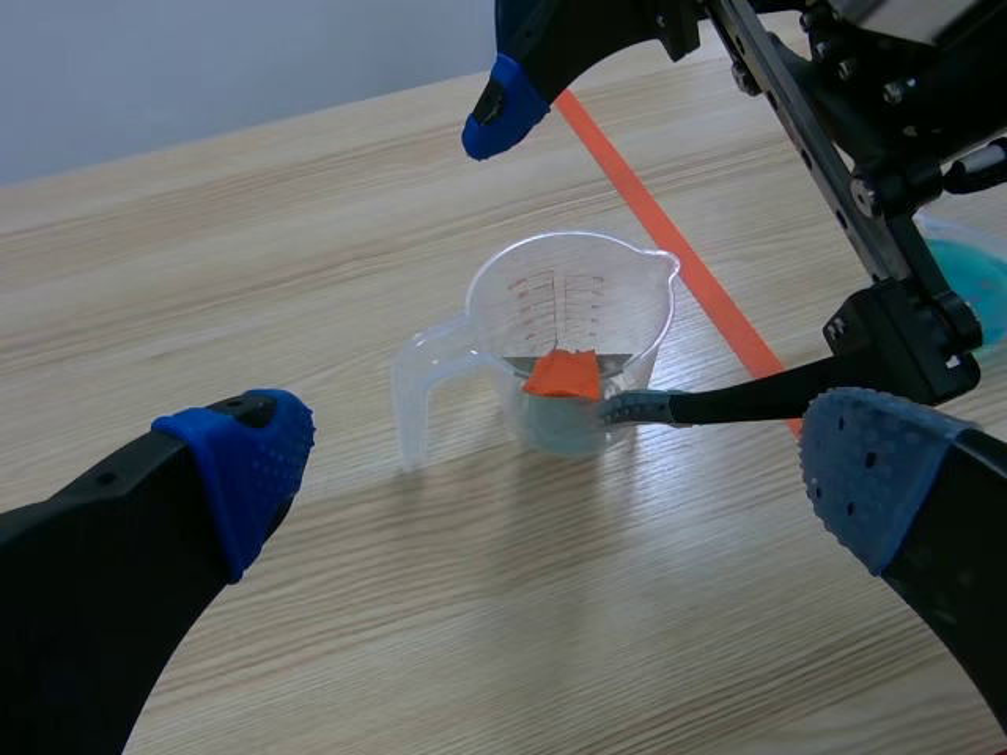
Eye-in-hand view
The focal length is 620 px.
Would you mind estimating how wide the orange tag at column 560, row 376 is? (in centimeters) Just the number.

2.8

Would you say the orange tag at column 560, row 376 or the strip at column 715, row 299 is farther from the camera?

strip

